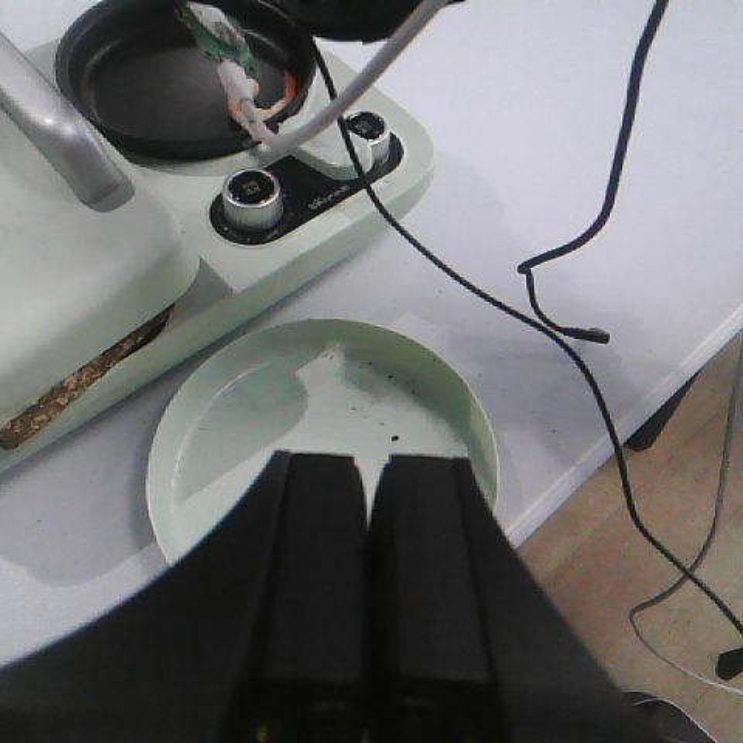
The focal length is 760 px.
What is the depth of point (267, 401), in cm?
43.9
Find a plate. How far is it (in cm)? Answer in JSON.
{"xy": [349, 387], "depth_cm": 44.8}
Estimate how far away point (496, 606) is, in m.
0.081
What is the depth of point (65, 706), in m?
0.061
